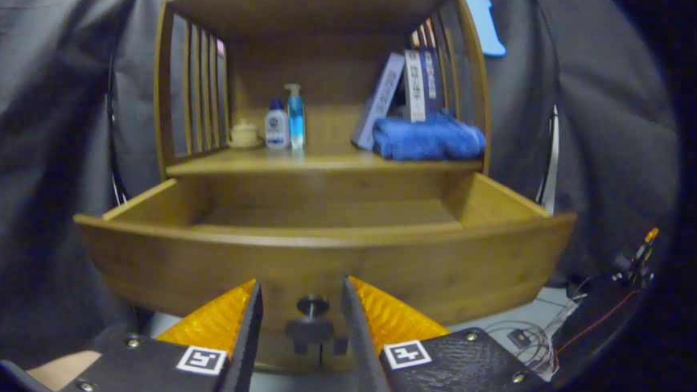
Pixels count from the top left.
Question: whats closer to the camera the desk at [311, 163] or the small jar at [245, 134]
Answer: the desk

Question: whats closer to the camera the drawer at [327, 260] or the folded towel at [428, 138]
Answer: the drawer

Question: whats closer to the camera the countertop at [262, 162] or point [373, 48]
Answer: the countertop at [262, 162]

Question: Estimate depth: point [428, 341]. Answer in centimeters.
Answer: 7.6 cm

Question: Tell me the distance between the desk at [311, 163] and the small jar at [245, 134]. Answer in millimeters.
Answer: 304 mm

